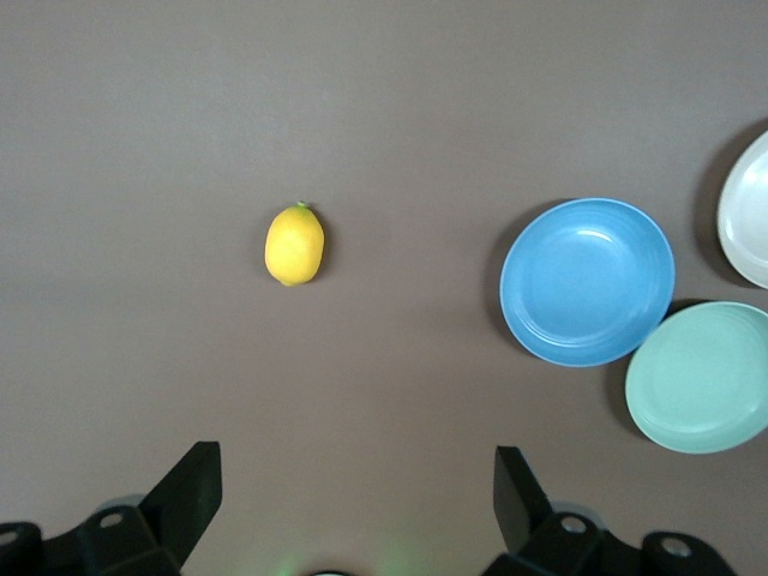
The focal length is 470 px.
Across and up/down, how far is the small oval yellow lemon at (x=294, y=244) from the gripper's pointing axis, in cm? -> 8.8 centimeters left and 8.5 centimeters up
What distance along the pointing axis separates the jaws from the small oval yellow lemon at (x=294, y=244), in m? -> 0.331 meters
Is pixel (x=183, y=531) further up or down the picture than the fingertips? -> down
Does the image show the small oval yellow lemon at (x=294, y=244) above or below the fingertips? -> above
